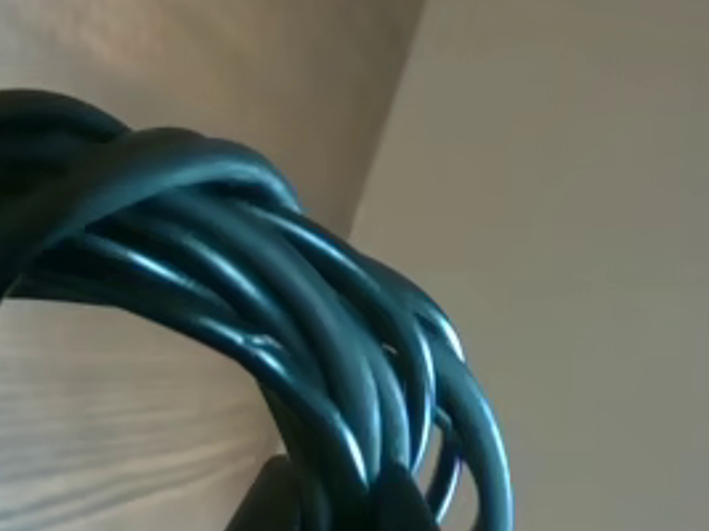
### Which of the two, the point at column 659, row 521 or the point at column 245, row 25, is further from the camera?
The point at column 659, row 521.

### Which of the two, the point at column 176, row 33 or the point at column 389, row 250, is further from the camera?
The point at column 389, row 250.

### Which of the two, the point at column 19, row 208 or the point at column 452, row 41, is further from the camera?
The point at column 452, row 41.

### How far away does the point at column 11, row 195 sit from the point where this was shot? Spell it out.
Three inches.

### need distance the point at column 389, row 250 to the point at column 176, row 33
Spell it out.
Sixteen inches.

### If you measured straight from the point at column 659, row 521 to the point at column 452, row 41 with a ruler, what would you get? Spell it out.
Nineteen inches.

